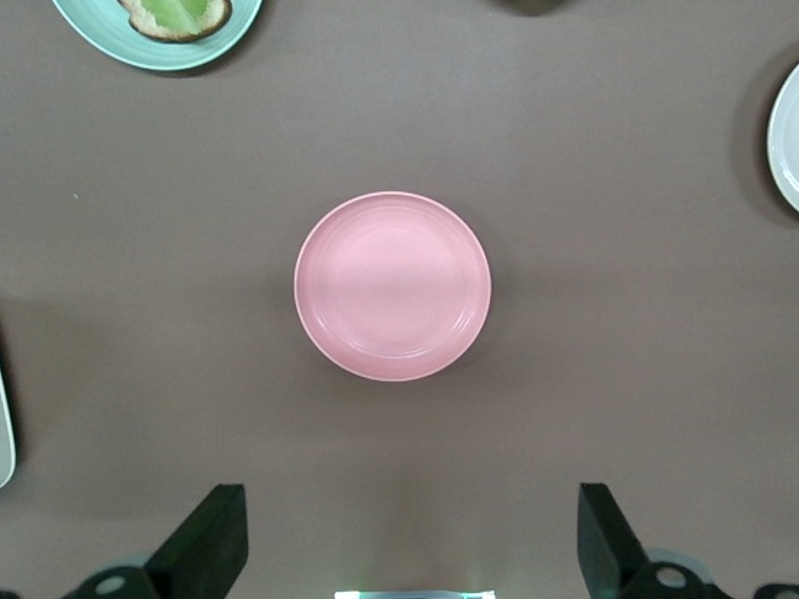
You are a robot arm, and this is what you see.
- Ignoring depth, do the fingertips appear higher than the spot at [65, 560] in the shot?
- yes
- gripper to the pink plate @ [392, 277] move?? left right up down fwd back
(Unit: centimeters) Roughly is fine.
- left: 5 cm / up: 3 cm / forward: 43 cm
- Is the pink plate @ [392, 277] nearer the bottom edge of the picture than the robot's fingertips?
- no
